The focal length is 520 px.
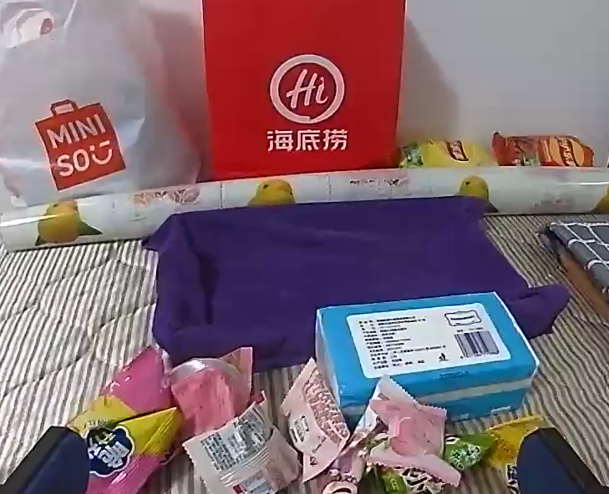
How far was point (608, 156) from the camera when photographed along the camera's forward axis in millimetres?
809

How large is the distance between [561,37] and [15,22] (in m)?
0.74

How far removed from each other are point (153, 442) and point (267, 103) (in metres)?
0.40

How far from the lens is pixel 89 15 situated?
1.463ft

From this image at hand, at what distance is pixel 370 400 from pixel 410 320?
81mm

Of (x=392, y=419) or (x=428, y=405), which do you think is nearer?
(x=392, y=419)

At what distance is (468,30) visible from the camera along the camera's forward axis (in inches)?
26.14

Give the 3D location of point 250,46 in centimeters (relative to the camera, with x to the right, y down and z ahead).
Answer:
(-5.9, -22.2, 53.4)

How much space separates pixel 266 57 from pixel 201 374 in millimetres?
363

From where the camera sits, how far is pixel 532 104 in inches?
29.14

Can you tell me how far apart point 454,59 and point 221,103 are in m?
0.35

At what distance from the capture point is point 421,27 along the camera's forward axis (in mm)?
656

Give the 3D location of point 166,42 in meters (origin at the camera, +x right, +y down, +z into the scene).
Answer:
(-0.179, -0.270, 0.619)

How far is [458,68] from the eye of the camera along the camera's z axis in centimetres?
69.6

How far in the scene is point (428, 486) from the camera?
28.9 centimetres

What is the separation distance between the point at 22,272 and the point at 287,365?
1.094ft

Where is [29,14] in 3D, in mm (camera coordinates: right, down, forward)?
(-272, -238, 423)

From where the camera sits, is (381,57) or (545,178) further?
(545,178)

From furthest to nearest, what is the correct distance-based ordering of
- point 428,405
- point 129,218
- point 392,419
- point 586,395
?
1. point 129,218
2. point 586,395
3. point 428,405
4. point 392,419

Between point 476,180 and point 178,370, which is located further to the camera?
point 476,180

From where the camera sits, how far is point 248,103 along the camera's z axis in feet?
1.88

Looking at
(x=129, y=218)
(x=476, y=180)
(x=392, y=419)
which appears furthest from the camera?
(x=476, y=180)

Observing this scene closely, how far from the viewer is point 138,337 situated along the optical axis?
447 mm
